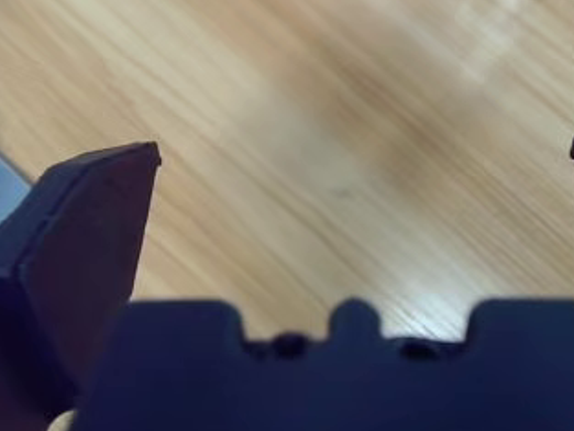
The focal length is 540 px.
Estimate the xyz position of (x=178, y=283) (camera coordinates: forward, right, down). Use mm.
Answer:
(328, -62, 39)

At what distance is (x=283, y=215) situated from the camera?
12.68 inches

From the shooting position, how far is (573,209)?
11.77 inches

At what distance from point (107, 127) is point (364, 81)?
156mm

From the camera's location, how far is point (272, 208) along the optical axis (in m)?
0.323

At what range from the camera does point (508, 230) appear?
0.304m

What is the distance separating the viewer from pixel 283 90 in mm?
325

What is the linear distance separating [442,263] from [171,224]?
16.0 cm

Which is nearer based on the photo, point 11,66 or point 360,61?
point 360,61

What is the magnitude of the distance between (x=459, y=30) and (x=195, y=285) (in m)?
0.218

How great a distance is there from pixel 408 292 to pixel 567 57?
16.9cm

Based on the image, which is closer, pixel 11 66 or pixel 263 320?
pixel 263 320

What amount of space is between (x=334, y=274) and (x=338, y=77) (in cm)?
11.7

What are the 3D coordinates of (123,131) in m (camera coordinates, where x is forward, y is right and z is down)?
(0.337, -0.097, -0.051)

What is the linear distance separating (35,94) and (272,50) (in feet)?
0.478

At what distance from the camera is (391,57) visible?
0.318 metres

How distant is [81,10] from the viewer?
1.133ft

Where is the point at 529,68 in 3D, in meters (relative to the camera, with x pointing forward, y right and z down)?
(0.306, 0.144, -0.087)

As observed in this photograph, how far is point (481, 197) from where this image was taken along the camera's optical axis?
30.7cm

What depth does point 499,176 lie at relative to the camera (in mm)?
306
